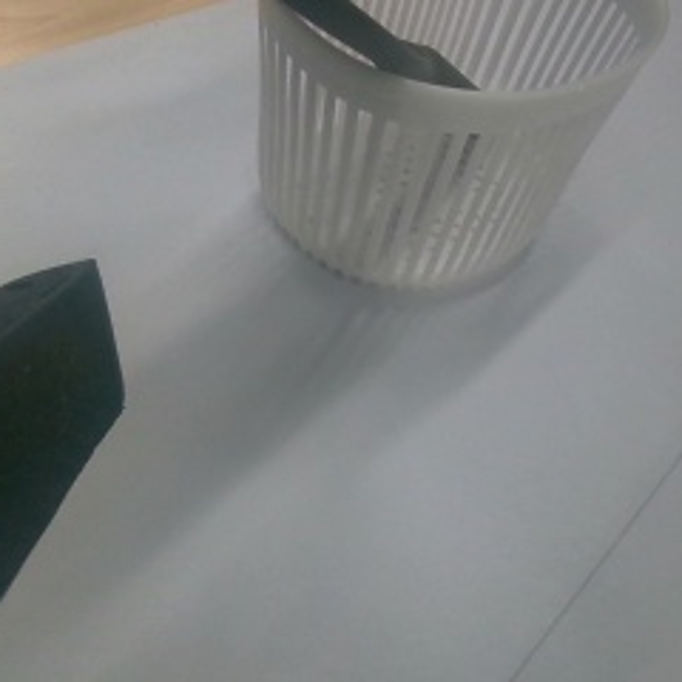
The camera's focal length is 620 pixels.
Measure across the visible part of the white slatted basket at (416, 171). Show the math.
Physical size ≈ 10.9 cm
Opposite edges: (260, 144), (586, 144)
Size in pixels = 586 − 260 = 326 px
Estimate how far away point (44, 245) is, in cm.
21.5
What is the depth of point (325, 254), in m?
0.22
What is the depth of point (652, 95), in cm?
34.9
